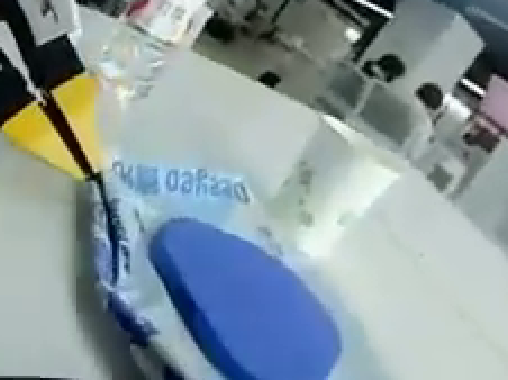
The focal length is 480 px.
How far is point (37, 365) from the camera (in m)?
0.139
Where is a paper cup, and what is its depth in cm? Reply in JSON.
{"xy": [338, 178], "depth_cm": 30.6}
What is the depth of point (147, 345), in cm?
15.7
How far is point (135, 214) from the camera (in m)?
0.216
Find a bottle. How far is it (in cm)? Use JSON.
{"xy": [167, 10], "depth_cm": 33.8}
